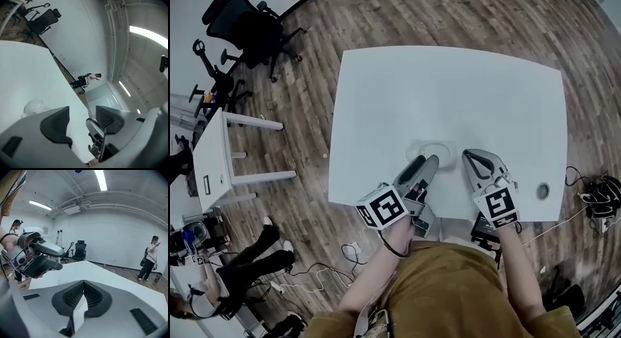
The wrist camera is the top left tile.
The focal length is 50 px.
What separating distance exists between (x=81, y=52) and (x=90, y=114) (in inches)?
169.82

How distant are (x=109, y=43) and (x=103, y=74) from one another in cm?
224.4

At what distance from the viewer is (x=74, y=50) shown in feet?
6.555

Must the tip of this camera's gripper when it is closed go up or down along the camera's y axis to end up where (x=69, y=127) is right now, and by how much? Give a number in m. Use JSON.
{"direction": "down", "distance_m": 0.261}

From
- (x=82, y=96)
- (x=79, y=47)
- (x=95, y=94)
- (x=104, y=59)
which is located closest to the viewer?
(x=79, y=47)

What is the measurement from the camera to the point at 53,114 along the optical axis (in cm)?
3.8

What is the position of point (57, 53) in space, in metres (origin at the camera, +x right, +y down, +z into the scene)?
(-1.181, -1.384, 1.826)

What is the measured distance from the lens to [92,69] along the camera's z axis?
3.245 m

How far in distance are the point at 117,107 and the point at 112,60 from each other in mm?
3541

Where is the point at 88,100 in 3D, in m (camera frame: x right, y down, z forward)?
(0.388, 1.589, 4.520)

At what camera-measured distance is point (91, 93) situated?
4.737 m

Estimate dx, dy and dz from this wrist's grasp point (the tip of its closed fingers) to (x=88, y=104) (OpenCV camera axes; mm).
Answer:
(434, 1850, 4215)

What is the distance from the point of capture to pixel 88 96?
467.4cm

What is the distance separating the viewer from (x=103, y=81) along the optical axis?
4.677 m

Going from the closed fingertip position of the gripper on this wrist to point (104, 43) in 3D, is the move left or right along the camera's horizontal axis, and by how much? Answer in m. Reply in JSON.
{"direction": "right", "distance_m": 1.043}

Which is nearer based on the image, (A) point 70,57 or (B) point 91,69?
(A) point 70,57

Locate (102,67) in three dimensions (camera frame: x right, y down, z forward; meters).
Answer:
(1.344, -1.177, 3.321)

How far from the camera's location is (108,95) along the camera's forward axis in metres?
4.049

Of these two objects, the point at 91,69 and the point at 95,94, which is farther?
the point at 95,94

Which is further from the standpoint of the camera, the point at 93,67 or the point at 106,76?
the point at 106,76

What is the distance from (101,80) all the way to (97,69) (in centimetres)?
147.2

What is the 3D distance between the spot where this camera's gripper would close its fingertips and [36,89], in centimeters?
24.0

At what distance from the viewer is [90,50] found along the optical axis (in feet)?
7.265

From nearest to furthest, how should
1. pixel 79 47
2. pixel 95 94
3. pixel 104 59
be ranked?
1. pixel 79 47
2. pixel 104 59
3. pixel 95 94

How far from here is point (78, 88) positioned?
343.0 centimetres

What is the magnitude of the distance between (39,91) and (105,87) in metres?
4.821

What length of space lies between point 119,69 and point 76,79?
3175 millimetres
